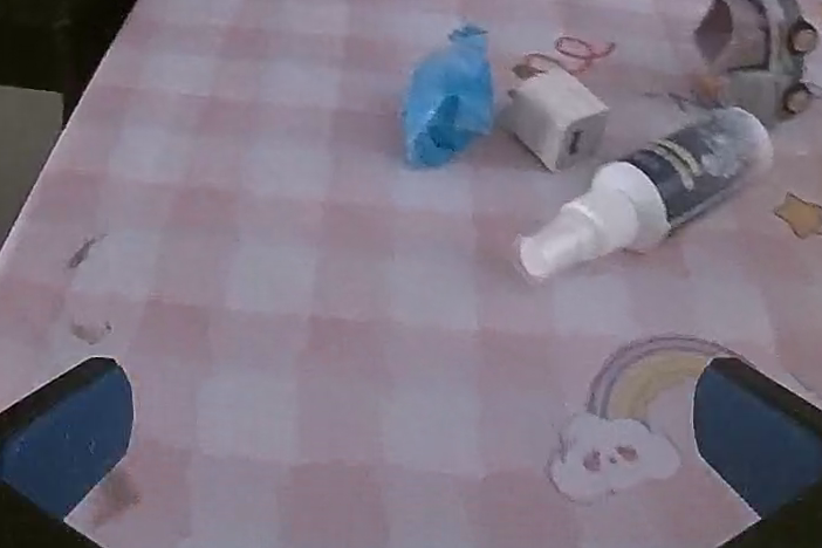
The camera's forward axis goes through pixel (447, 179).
Question: Relative to the camera, what is the 3D location of the grey toy truck? Give three values in millimetres along the axes x right, y down, z forward.
Answer: 144, -44, 343

Question: in camera coordinates (x right, y down, z forward), what is the position of the spray bottle? use millimetres.
Answer: 83, 8, 285

Question: How is the blue packet positioned relative to the camera? Give its x, y, z in millimetres, where the axes are x right, y down, z forward.
Answer: 12, -19, 311

